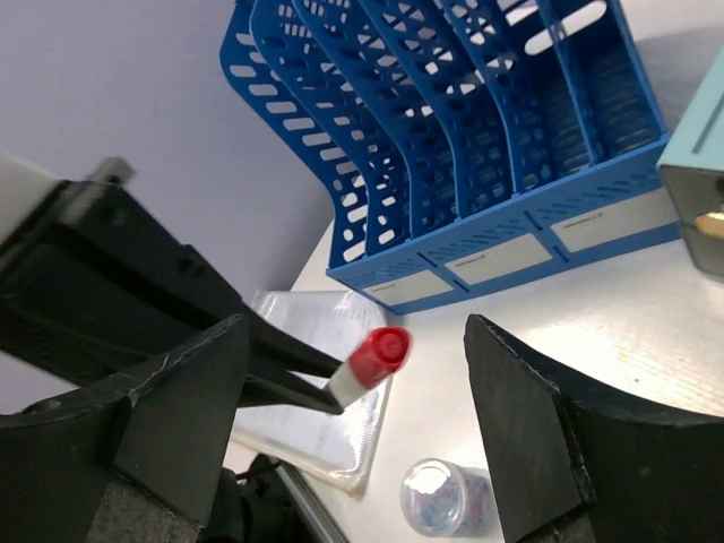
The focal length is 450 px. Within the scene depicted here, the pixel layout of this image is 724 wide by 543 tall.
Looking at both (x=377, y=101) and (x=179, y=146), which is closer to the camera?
(x=377, y=101)

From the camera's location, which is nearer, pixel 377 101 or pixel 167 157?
pixel 377 101

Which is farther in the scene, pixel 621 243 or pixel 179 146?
pixel 179 146

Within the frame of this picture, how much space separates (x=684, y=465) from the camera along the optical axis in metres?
0.05

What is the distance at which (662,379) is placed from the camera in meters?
0.34

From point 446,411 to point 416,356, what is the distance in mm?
74

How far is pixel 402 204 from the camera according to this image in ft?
1.81

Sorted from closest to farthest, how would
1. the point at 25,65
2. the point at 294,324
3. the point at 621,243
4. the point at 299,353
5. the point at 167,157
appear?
the point at 299,353 < the point at 621,243 < the point at 25,65 < the point at 167,157 < the point at 294,324

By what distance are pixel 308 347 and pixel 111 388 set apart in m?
0.10

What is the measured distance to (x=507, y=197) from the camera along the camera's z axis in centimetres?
48.6

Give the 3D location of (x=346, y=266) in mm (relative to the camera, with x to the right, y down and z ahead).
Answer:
(-25, -3, 446)

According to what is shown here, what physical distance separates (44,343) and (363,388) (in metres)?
0.11

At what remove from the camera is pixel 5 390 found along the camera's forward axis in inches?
22.05

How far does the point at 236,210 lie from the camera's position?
2.234 ft

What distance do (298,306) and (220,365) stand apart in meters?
0.57

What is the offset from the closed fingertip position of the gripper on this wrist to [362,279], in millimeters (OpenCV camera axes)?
(-4, -7, 316)

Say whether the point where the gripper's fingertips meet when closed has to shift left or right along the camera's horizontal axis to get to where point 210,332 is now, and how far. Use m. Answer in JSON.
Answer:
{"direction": "left", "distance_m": 0.040}

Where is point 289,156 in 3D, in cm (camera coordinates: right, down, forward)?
(-13.0, -17.8, 70.1)

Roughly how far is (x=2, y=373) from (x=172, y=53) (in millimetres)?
460

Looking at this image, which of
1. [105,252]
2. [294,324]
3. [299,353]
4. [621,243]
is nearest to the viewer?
[105,252]

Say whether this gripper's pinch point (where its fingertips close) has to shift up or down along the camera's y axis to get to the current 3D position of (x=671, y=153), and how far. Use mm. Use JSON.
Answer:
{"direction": "up", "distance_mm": 83}

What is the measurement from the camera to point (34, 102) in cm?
50.5

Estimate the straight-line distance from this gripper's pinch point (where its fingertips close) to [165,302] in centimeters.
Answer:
7.3

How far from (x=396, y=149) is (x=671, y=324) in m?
0.35

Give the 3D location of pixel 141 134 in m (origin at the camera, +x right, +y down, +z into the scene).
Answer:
(-0.300, -0.177, 0.577)

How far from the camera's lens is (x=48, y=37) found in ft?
1.63

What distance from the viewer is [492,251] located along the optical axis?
400 mm
